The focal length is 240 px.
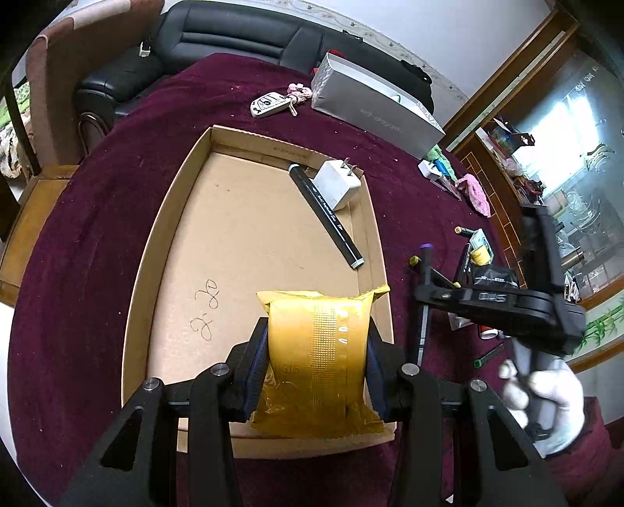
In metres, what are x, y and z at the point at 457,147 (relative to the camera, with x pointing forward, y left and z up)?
(1.280, -0.988, 0.793)

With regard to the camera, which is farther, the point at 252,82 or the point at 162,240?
the point at 252,82

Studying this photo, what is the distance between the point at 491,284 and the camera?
34.8 cm

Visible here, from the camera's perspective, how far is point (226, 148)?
0.25m

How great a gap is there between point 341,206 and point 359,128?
0.880 feet

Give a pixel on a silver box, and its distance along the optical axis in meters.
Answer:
(374,113), 0.398 meters

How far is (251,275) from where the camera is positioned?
208 millimetres

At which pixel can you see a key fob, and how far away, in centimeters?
(269, 105), 32.5 centimeters

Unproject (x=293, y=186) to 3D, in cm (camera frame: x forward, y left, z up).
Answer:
(27.7, 2.4, 9.3)

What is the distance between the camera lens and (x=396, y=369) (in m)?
0.08

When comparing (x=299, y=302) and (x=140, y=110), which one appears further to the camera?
(x=140, y=110)

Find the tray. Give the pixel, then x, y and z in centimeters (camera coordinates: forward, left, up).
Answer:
(214, 247), at (20.4, 8.9, 1.5)

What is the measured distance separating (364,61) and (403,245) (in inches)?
53.43

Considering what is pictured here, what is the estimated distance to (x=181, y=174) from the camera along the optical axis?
0.610 ft

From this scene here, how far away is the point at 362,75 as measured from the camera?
0.45 meters

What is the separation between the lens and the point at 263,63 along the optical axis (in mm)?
432

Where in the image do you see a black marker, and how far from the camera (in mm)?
[327,215], 260 mm

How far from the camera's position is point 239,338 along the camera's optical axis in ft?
0.59

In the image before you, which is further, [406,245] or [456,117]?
[456,117]

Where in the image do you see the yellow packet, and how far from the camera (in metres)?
[318,351], 0.100 metres

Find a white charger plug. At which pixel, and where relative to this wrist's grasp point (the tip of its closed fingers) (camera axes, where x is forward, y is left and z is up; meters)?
[335,183], offset (0.125, -0.025, 0.124)

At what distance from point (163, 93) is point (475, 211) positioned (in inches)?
29.91

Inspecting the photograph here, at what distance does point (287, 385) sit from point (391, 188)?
1.195 ft
